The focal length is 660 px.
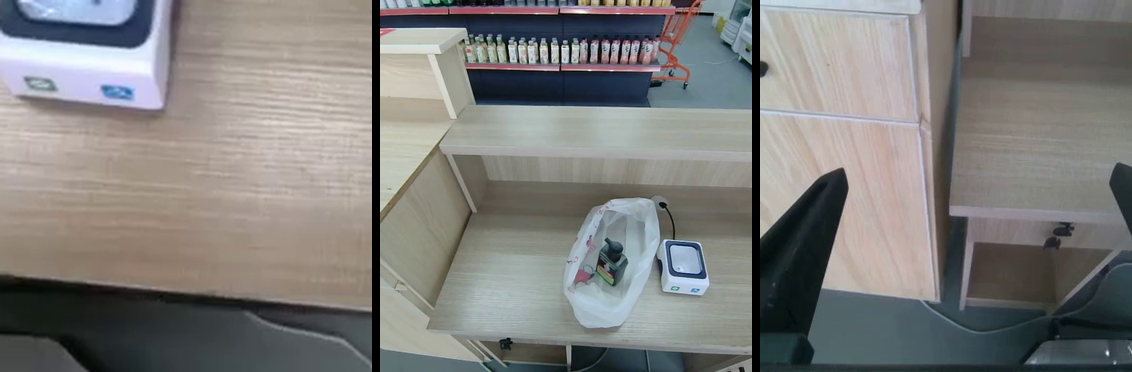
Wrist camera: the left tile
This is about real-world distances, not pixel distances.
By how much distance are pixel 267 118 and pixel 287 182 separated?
39mm

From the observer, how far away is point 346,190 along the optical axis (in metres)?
0.371

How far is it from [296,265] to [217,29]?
144 millimetres

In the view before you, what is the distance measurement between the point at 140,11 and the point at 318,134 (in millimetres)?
120

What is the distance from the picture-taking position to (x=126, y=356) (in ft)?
3.498

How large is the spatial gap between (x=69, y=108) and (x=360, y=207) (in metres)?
0.174

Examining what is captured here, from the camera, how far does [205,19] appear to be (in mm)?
397

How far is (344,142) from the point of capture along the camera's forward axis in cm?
37.7

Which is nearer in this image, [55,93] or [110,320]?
[55,93]

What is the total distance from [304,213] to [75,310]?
2.555 ft

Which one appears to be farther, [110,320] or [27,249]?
[110,320]

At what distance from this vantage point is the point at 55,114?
389 millimetres

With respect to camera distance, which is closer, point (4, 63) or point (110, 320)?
point (4, 63)

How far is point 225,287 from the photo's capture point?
362 millimetres

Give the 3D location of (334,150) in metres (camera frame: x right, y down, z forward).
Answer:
(0.081, -0.019, 0.376)

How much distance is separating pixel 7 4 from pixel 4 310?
83.1cm

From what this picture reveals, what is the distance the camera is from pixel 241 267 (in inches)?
14.35

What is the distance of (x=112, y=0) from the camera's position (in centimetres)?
33.9

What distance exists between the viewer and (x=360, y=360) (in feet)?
3.475

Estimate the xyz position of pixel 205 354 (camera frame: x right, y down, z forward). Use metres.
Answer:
(0.030, 0.273, 1.064)

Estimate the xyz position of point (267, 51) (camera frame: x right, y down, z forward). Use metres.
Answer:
(0.046, -0.077, 0.390)
